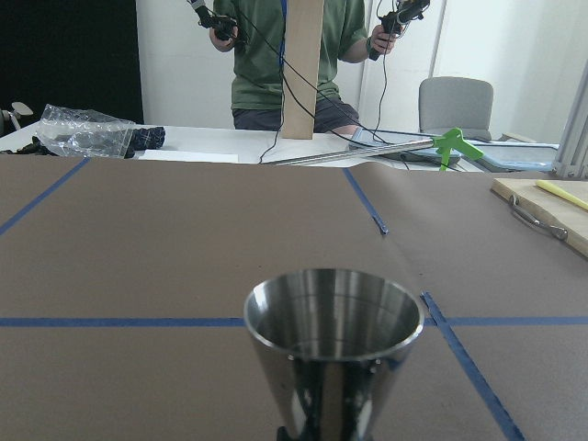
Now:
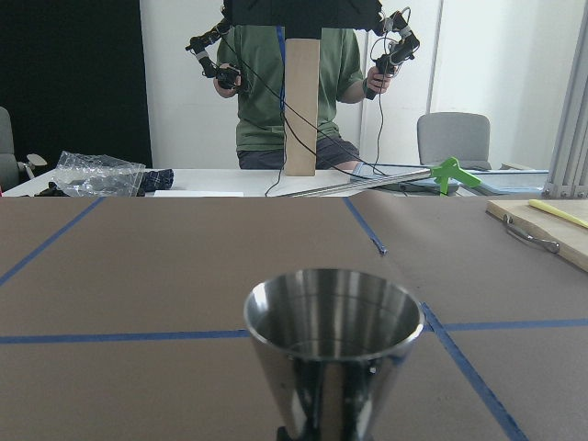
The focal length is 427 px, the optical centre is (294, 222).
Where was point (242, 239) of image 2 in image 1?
[236, 212]
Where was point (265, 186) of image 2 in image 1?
[261, 148]
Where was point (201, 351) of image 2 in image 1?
[191, 341]
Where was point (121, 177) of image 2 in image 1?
[109, 135]
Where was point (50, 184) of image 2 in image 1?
[34, 139]
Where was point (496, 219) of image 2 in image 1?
[501, 199]
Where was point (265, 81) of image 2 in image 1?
[264, 35]
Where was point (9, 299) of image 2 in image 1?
out of view
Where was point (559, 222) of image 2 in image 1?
[568, 207]
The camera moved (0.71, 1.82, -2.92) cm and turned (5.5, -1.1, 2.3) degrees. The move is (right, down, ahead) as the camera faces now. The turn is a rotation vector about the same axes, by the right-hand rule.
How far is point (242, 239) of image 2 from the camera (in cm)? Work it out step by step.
Same point in image 1: (236, 212)
Lens distortion: small
With the camera's turn undone = (236, 212) rotated by (-5.5, 1.1, -2.3) degrees = (245, 255)
Parallax in y = 255 - 239 = 16 px
Pixels from centre = 255 - 222 = 33 px
Depth = (focal length × move down - pixels from centre × move ahead) / parallax = (427 × 1.82 - 33 × (-2.92)) / 16 = (777.14 - (-96.36)) / 16 = 873.5 / 16 = 54.6 cm
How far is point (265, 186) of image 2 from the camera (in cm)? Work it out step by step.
Same point in image 1: (261, 148)
Lens distortion: small
With the camera's turn undone = (261, 148) rotated by (-5.5, 1.1, -2.3) degrees = (267, 191)
Parallax in y = 191 - 186 = 5 px, too small to triangulate
Estimated depth ≈ 120.7 cm
